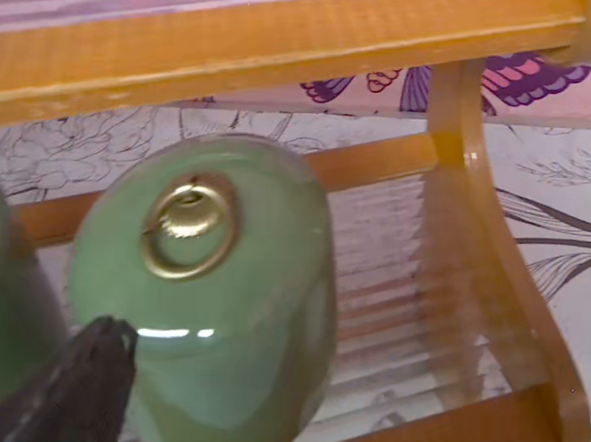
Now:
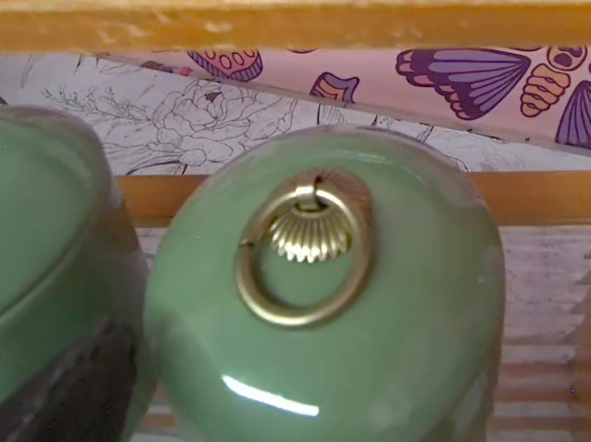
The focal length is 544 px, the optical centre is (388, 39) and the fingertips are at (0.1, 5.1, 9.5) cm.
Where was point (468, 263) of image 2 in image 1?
[306, 219]
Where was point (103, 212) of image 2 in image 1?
[12, 239]
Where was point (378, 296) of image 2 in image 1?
[245, 248]
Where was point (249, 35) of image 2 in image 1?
[139, 96]
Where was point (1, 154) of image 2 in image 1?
out of view
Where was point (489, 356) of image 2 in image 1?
[324, 276]
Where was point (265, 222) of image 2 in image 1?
[157, 216]
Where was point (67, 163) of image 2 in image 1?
out of view
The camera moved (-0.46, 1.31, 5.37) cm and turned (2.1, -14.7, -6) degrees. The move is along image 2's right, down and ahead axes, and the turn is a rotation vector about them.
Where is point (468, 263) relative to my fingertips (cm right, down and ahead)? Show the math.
Same point in image 1: (306, 219)
Lens distortion: small
Without the rotation = (306, 219) rotated by (-2.1, 14.7, 6) degrees = (426, 237)
Parallax in x = 426 - 468 = -42 px
Pixels from centre = 426 - 388 = 38 px
Depth = (focal length · move right - pixels from centre · move ahead) / parallax = (544 · (-0.46) - 38 · 5.37) / (-42) = (-250.24 - 204.06) / (-42) = -454.3 / (-42) = 10.8 cm
Right of the camera ≈ 1.6 cm
Down from the camera ≈ 4.2 cm
From the fingertips = (right, down, depth) - fingertips = (1.6, 4.2, 10.8) - (0.1, 5.1, 9.5) = (1.5, -0.9, 1.3) cm
Between the fingers? no
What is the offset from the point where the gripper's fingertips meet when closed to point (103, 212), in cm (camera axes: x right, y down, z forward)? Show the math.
Same point in image 1: (12, 239)
Lens distortion: small
Without the rotation = (12, 239) rotated by (-2.1, 14.7, 6) degrees = (171, 205)
Parallax in x = 171 - 103 = 68 px
Pixels from centre = 171 - 388 = -217 px
Depth = (focal length · move right - pixels from centre · move ahead) / parallax = (544 · (-0.46) - (-217) · 5.37) / 68 = (-250.24 - (-1165.29)) / 68 = 915.05 / 68 = 13.5 cm
Right of the camera ≈ -7.1 cm
Down from the camera ≈ 4.0 cm
From the fingertips = (right, down, depth) - fingertips = (-7.1, 4.0, 13.5) - (0.1, 5.1, 9.5) = (-7.2, -1.1, 4.0) cm
Between the fingers? no
